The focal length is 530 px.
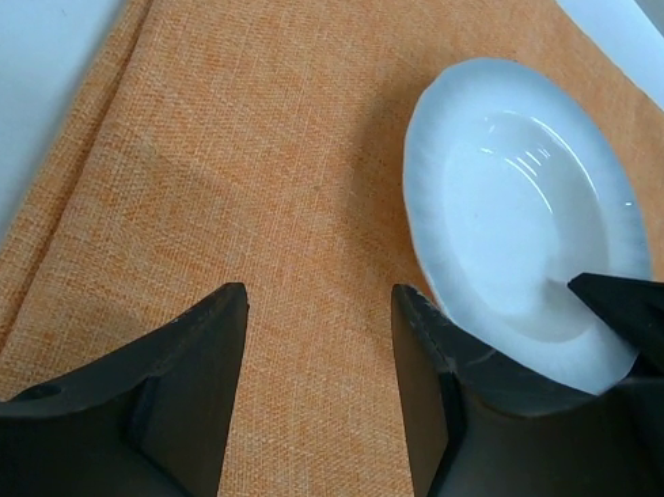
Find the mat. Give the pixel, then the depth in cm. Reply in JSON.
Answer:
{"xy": [250, 109], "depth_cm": 21.6}

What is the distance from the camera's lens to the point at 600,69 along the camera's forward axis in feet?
1.325

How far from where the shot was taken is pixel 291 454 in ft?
0.663

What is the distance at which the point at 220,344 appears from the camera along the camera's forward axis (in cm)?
12.0

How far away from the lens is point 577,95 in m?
0.382

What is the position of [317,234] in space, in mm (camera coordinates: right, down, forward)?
(-6, -6, 227)

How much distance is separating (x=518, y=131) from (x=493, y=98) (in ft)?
0.104

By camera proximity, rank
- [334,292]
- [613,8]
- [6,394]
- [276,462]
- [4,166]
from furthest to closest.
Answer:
[613,8] → [334,292] → [276,462] → [4,166] → [6,394]

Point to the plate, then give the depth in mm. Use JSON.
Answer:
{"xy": [519, 217], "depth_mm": 303}

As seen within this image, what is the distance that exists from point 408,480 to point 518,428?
0.200m

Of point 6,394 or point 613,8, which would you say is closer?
point 6,394

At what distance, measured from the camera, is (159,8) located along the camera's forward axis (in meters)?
0.194

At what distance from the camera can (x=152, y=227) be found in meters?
0.183

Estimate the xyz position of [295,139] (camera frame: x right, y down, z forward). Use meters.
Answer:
(-0.016, -0.047, 0.228)

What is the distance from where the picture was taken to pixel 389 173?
25.9cm

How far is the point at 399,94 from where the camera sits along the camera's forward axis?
0.272 m

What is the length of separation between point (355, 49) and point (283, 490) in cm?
19.8

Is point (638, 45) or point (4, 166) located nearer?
point (4, 166)

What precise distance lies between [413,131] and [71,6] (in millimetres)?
140
